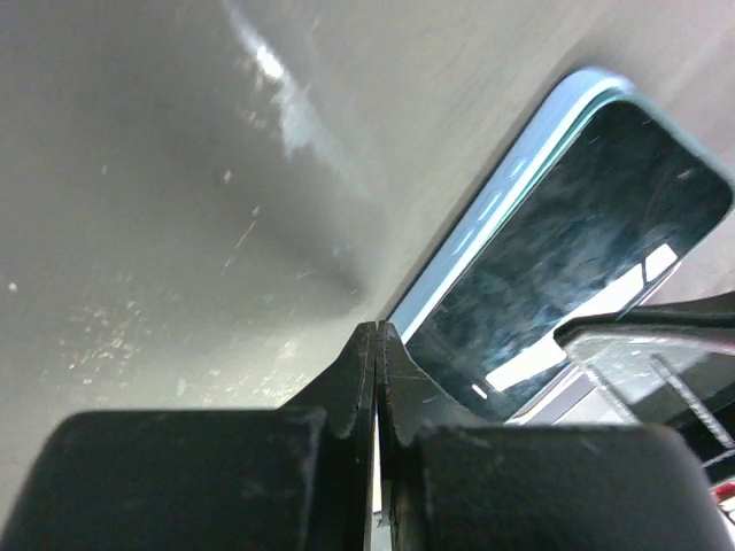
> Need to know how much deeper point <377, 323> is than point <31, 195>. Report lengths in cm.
6.6
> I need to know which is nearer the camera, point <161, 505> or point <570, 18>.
point <161, 505>
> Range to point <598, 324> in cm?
17.1
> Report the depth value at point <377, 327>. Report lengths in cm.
14.1
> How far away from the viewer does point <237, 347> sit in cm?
13.6
